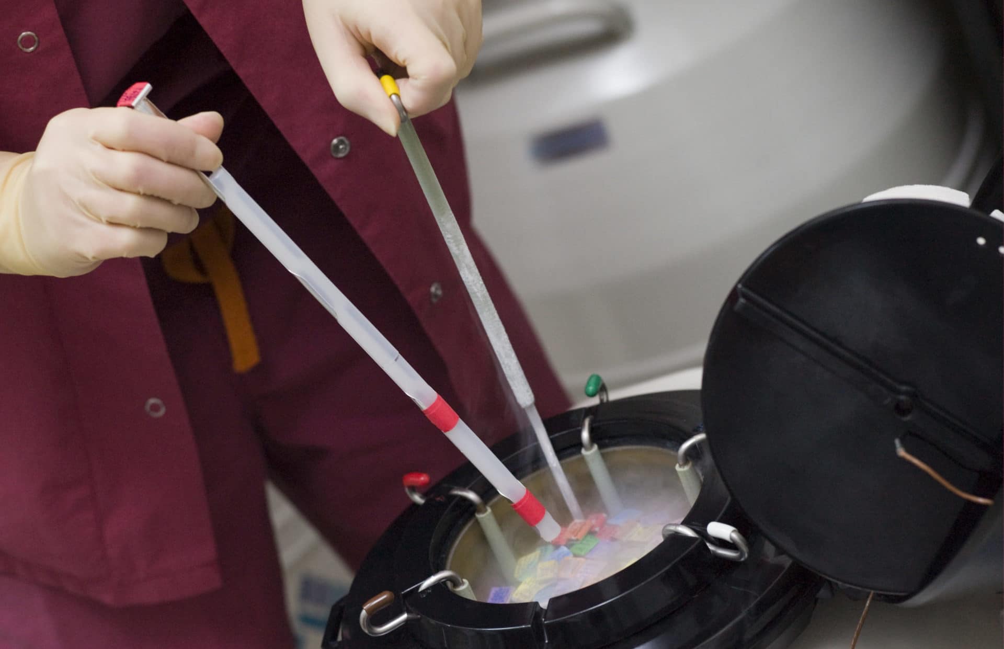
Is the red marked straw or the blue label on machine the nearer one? red marked straw
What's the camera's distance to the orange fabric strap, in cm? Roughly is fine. 109
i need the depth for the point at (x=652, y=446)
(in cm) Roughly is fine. 89
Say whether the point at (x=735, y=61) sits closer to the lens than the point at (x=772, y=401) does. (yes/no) No.
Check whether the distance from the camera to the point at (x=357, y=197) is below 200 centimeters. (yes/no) Yes.
